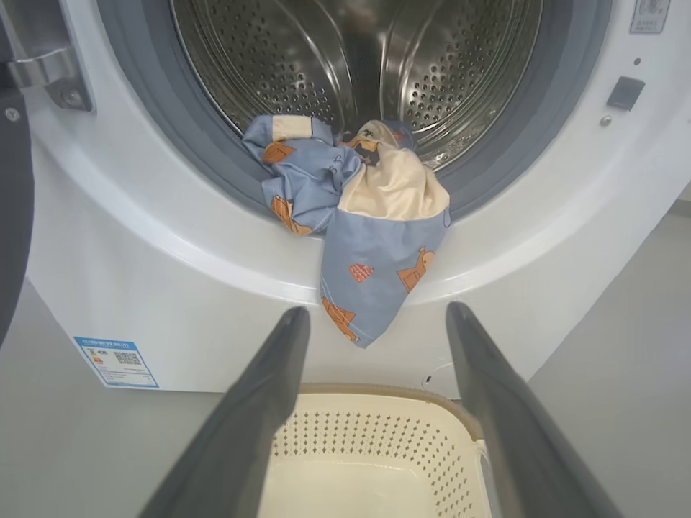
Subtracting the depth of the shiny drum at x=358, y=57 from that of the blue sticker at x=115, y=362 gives -11.5 cm.
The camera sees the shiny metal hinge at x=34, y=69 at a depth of 22.8 cm.
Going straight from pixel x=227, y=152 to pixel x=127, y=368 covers 32.7 cm.
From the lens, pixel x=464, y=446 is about 36.6 cm away.
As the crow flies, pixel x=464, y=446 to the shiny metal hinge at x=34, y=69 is 47.9 cm.
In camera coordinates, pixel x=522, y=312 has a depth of 37.7 cm.
